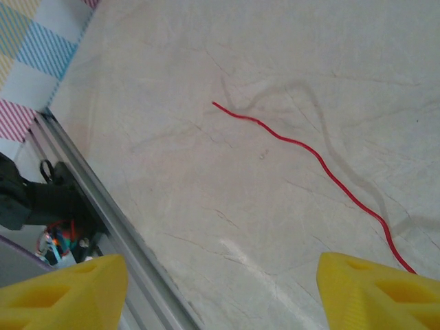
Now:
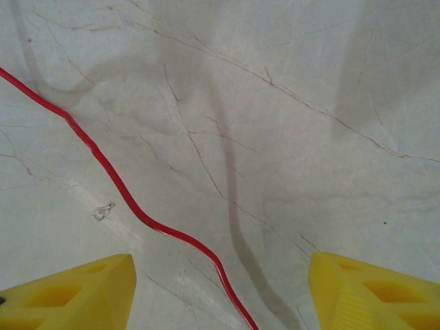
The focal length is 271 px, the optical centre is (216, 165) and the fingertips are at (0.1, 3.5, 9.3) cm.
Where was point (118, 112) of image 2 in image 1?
[267, 110]
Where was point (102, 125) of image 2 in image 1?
[260, 117]
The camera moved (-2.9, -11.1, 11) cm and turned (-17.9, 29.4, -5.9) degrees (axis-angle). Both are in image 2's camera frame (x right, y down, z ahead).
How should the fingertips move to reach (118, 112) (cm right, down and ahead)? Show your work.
In image 1: (267, 110)
Lens distortion: small
Corrected for the turn = (267, 110) rotated by (17.9, -29.4, 5.9) degrees = (132, 6)
Shift in y = 6 - 112 = -106 px
Pixels from centre = 6 - 165 = -159 px
Depth = (focal length × move down - pixels from centre × move ahead) / shift = (271 × (-11.1) - (-159) × 11) / (-106) = (-3008.1 - (-1749)) / (-106) = -1259.1 / (-106) = 11.9 cm
Right of the camera = (x - centre x) × depth / focal length = (118 - 216) × 11.9 / 271 = -4.3 cm
Down from the camera = (y - centre y) × depth / focal length = (112 - 165) × 11.9 / 271 = -2.3 cm
Offset = (right, down, depth) - fingertips = (-4.3, -2.3, 11.9) - (0.1, 3.5, 9.3) = (-4.4, -5.8, 2.6) cm
Between the fingers? no
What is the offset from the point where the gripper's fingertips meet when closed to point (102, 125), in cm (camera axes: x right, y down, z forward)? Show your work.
In image 1: (260, 117)
Lens distortion: small
Corrected for the turn = (260, 117) rotated by (17.9, -29.4, 5.9) degrees = (123, 12)
Shift in y = 12 - 125 = -113 px
Pixels from centre = 12 - 165 = -153 px
Depth = (focal length × move down - pixels from centre × move ahead) / shift = (271 × (-11.1) - (-153) × 11) / (-113) = (-3008.1 - (-1683)) / (-113) = -1325.1 / (-113) = 11.7 cm
Right of the camera = (x - centre x) × depth / focal length = (102 - 216) × 11.7 / 271 = -4.9 cm
Down from the camera = (y - centre y) × depth / focal length = (125 - 165) × 11.7 / 271 = -1.7 cm
Offset = (right, down, depth) - fingertips = (-4.9, -1.7, 11.7) - (0.1, 3.5, 9.3) = (-5.0, -5.2, 2.4) cm
Between the fingers? no
